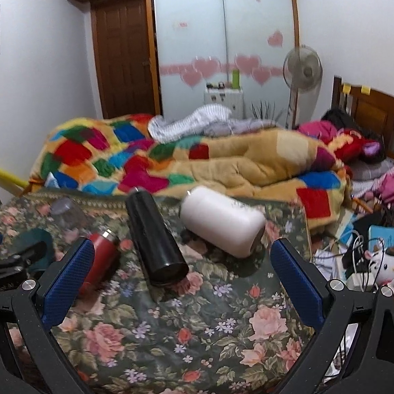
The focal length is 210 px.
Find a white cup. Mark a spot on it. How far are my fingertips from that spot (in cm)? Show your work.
Where the fingertips would meet: at (182, 239), depth ~ 12.9 cm
White cup: at (223, 220), depth ~ 29.9 cm
Ahead = object depth - fingertip depth = 29.9 - 12.9 = 17.0 cm
Right of the fingertips ~ 6.1 cm
Down from the fingertips ~ 2.1 cm
Total distance = sqrt(ahead**2 + right**2 + down**2) = sqrt(17.0**2 + 6.1**2 + 2.1**2) = 18.2 cm
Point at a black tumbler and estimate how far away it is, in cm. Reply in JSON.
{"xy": [155, 234], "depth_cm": 30.4}
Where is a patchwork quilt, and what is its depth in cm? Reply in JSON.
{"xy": [174, 161], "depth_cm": 77.4}
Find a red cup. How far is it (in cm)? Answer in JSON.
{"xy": [101, 258], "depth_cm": 28.8}
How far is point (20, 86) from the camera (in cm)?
116.8
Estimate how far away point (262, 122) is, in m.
0.787
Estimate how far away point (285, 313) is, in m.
0.225
